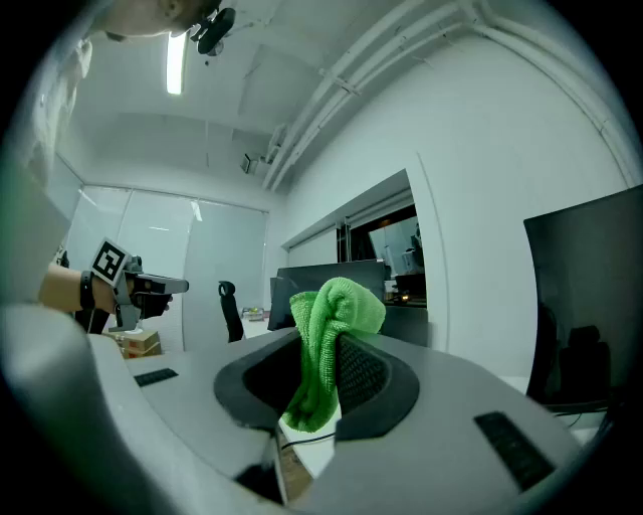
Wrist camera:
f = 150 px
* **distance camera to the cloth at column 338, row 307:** 0.092 m.
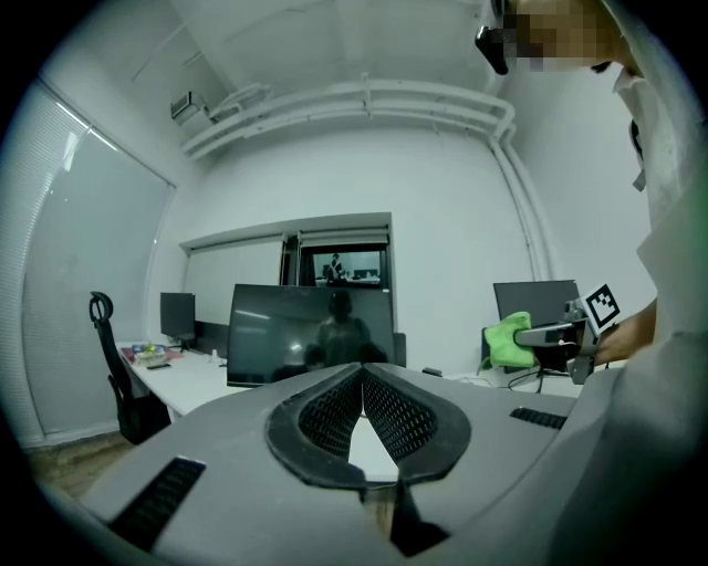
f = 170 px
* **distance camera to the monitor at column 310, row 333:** 0.568 m.
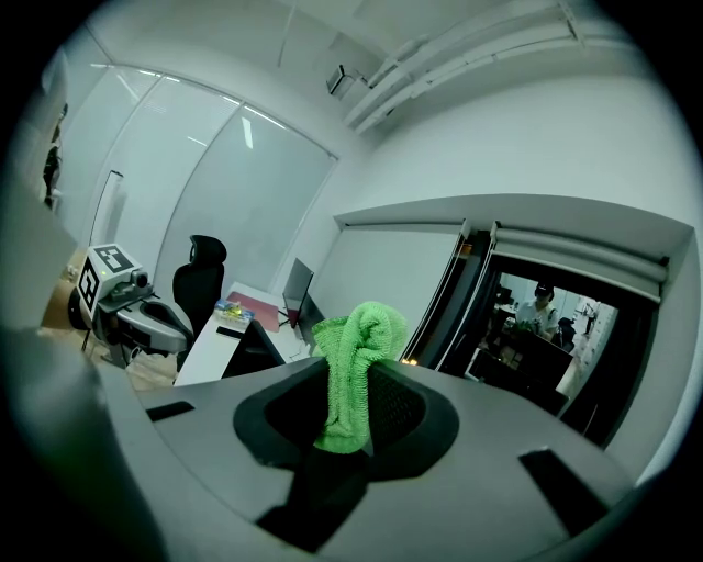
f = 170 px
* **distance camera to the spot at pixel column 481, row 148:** 0.523 m.
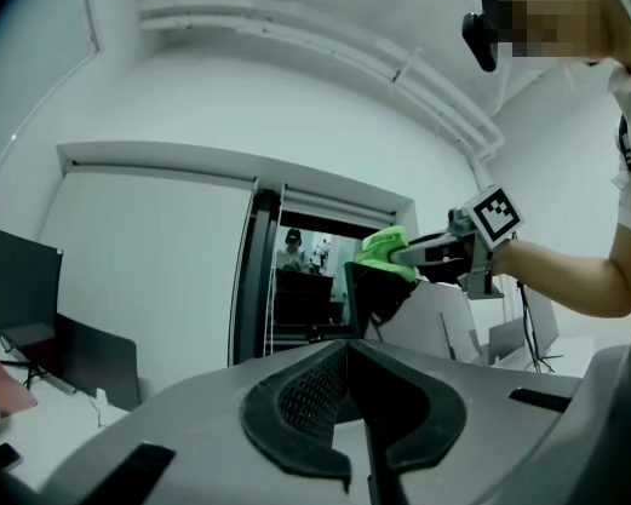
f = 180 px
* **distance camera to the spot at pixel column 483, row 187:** 1.337 m.
